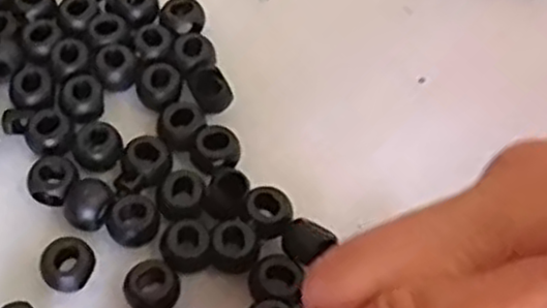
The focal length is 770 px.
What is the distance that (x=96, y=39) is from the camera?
1.028 ft

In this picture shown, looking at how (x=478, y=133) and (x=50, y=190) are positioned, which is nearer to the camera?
(x=50, y=190)

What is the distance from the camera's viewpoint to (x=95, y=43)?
31.3 cm

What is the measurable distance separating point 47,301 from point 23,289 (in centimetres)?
1.1

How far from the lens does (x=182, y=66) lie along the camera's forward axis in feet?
1.009

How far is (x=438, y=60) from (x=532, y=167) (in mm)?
197

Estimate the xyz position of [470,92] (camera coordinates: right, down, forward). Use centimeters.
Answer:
(8.2, -2.6, 33.8)

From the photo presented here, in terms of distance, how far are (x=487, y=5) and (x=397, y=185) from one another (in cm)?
11.0

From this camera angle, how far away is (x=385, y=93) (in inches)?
12.93

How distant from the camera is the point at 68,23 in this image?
31.7 centimetres

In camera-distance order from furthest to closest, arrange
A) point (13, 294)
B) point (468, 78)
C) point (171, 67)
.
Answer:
point (468, 78)
point (171, 67)
point (13, 294)

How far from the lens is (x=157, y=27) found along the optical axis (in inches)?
12.38

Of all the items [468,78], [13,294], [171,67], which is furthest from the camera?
[468,78]

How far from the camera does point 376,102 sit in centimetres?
32.6

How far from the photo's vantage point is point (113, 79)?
0.306m

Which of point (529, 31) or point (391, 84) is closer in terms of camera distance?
point (391, 84)

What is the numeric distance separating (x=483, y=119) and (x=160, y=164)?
0.137 meters

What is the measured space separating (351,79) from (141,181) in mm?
104

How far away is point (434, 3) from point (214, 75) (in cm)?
11.6

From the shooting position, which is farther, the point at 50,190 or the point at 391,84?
the point at 391,84

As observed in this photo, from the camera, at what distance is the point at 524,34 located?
362 mm

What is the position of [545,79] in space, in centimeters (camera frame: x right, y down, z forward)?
(11.7, -3.3, 35.4)

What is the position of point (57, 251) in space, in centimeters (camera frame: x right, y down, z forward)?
(-7.4, 3.4, 25.8)
